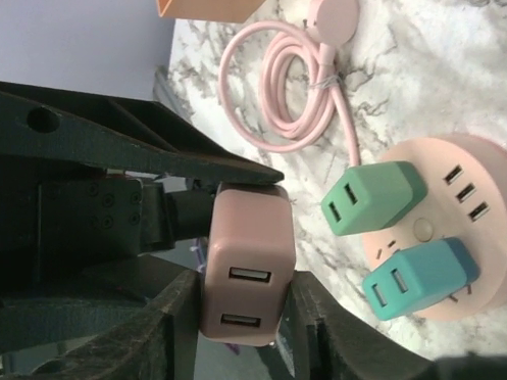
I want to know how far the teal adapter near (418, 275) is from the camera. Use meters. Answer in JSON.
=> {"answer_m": 0.212}
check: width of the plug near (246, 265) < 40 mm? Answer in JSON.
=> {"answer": true}
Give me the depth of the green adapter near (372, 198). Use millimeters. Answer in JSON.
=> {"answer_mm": 232}
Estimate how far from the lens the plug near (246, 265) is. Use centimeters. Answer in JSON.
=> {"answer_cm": 12.9}
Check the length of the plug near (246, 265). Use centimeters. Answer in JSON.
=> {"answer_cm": 5.3}
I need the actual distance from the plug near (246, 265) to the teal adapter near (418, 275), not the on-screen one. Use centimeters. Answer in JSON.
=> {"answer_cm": 11.4}
